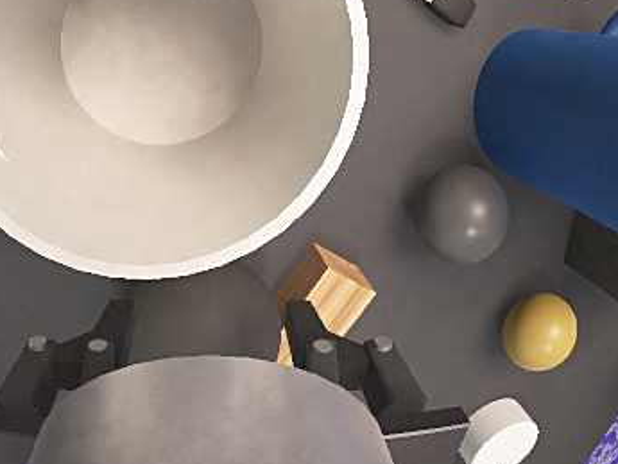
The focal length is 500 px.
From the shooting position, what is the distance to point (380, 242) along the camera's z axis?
23.3cm

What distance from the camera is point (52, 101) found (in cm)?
14.3

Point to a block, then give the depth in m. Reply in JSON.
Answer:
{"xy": [326, 291], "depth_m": 0.206}

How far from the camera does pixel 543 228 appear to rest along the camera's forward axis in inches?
10.12

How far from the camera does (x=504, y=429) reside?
11.03 inches

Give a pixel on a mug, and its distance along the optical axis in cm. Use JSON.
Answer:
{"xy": [142, 58], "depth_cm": 17.2}

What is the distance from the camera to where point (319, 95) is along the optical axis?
0.353 ft

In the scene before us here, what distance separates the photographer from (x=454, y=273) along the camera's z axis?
252 millimetres

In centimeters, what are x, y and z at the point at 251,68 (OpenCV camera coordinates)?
(-2.1, -6.2, 18.4)

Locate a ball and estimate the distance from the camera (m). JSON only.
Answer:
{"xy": [205, 316], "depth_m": 0.162}

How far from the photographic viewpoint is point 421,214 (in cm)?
20.5

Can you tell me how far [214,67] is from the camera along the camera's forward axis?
180 mm

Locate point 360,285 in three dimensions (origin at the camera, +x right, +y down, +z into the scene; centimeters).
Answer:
(2.2, 2.2, 20.9)
